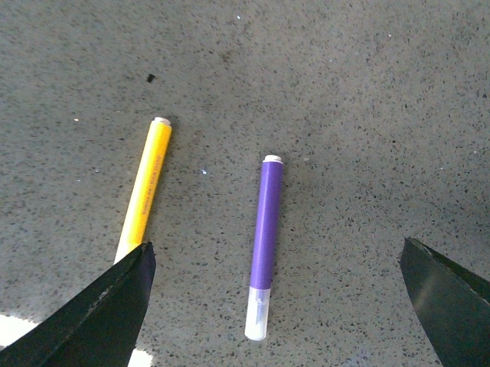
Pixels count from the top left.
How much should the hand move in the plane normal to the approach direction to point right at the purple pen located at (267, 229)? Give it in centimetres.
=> To line the gripper up with the purple pen located at (267, 229) in its own frame, it should move 0.8 centimetres to the right and 6.8 centimetres down.
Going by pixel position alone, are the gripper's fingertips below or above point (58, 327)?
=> The gripper's fingertips appear above point (58, 327) in the image.
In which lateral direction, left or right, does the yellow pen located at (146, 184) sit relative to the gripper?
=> The yellow pen located at (146, 184)? left.
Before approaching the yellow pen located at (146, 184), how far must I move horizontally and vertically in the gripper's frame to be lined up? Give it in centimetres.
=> The alignment correction needed for the yellow pen located at (146, 184) in the end effector's frame is 8.2 centimetres to the left and 4.2 centimetres down.
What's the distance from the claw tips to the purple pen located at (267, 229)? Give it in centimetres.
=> The purple pen located at (267, 229) is 12.2 centimetres away.
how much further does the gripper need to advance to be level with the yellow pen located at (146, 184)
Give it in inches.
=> About 4.7 inches, forward only.
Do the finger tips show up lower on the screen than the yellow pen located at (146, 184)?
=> Yes.
